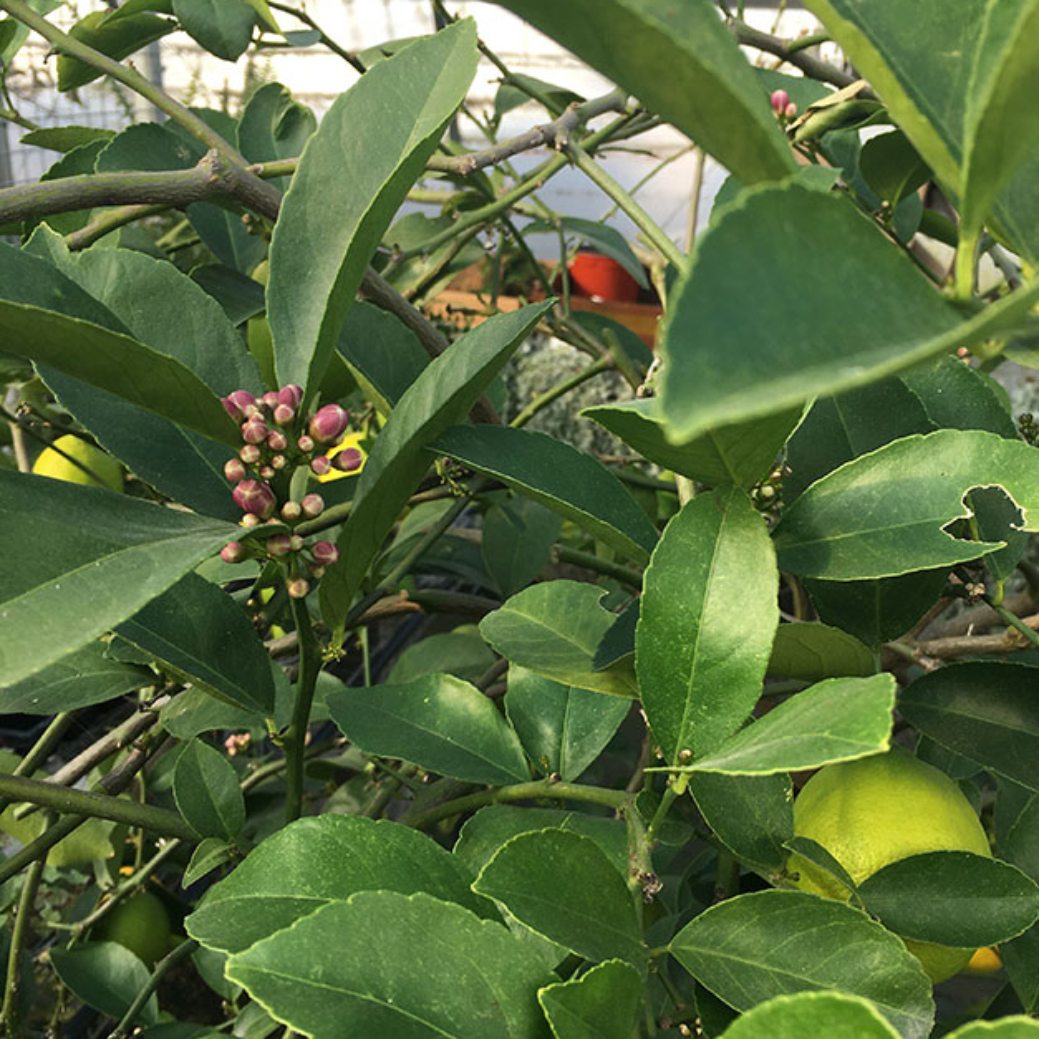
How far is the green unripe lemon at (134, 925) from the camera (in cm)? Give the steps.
Endpoints: (107, 913), (171, 949)
Actual span ≈ 3.2 cm
Apparent span = √((171 - 107)² + (949 - 913)²) = 73 px
Focal length ≈ 1200 px
Distance from the camera = focal length × actual span / apparent span = 1200 × 3.2 / 73 = 52.6 cm
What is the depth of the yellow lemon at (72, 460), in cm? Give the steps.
Endpoints: (34, 462), (124, 479)
Actual span ≈ 4.8 cm
Apparent span = √((124 - 34)² + (479 - 462)²) = 92 px
Distance from the camera = focal length × actual span / apparent span = 1200 × 4.8 / 92 = 62.6 cm
